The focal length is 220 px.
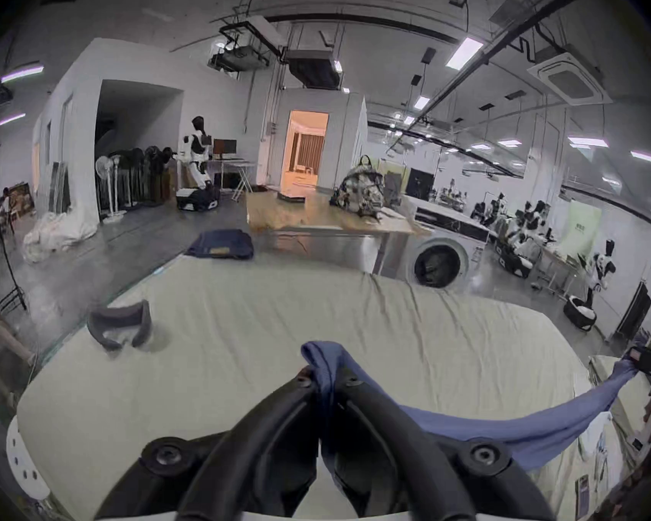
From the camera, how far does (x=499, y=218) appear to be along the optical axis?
5203 millimetres

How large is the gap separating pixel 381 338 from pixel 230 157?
18.577ft

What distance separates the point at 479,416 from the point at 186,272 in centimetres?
98.2

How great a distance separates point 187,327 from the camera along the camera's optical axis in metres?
0.460

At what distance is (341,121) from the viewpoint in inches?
207.13

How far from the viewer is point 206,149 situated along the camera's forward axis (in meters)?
2.932

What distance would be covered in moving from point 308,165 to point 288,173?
65.2 cm

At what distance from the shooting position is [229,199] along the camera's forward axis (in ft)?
13.557

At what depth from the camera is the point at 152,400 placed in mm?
271

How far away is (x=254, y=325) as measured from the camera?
0.533m

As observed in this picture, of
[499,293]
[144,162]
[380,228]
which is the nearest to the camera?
[380,228]

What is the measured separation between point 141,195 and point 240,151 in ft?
9.691

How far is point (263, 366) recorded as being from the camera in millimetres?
428

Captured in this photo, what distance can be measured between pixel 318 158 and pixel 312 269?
5838 mm

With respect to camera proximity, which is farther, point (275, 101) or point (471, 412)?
point (275, 101)

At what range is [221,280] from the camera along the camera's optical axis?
2.190 ft

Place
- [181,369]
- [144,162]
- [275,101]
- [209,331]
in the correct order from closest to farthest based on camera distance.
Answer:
[181,369] → [209,331] → [144,162] → [275,101]

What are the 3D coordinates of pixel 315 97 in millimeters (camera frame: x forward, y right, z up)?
(5071, -261, 4610)

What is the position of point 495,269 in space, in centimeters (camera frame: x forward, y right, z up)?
(336.8, 324.8, -12.5)

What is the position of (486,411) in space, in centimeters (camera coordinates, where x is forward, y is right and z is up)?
(36.7, 41.6, -37.9)

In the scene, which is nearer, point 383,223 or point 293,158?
point 383,223

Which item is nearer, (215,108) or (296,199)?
(296,199)

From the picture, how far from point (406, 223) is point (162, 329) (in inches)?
49.22
